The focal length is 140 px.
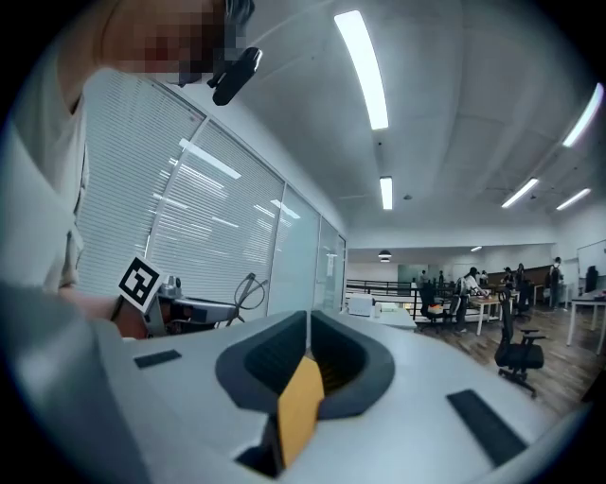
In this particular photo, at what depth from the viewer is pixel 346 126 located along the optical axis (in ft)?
6.564

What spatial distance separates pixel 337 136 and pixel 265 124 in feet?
4.622

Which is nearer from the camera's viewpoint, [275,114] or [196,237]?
[196,237]

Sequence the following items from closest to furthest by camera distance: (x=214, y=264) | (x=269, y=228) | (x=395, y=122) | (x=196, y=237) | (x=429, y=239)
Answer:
(x=196, y=237) → (x=214, y=264) → (x=269, y=228) → (x=395, y=122) → (x=429, y=239)

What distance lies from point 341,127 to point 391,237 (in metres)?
3.298

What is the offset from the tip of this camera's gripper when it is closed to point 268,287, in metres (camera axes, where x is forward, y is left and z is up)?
(1.323, 0.407, -0.441)

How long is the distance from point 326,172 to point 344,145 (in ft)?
2.420

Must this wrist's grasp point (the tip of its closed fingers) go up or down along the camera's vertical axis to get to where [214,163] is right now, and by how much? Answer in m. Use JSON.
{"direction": "up", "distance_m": 0.679}

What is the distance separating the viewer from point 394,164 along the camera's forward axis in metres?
2.702

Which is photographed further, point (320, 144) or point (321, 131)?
point (320, 144)

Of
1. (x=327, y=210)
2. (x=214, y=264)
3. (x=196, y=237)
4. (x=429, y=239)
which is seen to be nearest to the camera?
(x=196, y=237)

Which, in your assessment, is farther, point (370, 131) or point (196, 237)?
point (370, 131)

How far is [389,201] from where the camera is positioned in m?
2.674

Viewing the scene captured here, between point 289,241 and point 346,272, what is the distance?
9.915 feet

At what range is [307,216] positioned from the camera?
2.204m

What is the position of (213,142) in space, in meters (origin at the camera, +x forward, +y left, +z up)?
(0.907, 0.776, 0.814)

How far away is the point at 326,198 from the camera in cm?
295.2

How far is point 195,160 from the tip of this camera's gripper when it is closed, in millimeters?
1252

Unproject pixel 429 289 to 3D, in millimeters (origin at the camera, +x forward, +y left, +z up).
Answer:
(2924, -3139, -1265)

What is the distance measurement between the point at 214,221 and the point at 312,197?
178.0 cm

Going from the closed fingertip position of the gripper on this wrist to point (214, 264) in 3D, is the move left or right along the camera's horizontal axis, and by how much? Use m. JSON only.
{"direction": "left", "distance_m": 0.702}

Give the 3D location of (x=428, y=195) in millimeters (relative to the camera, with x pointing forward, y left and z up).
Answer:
(3341, -3529, 1344)

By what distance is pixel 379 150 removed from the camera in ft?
8.049

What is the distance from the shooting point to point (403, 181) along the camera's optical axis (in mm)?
3106

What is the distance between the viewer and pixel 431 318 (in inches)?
99.33

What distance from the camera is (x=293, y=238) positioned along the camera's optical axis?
1859 mm

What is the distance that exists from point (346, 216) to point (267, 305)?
12.094ft
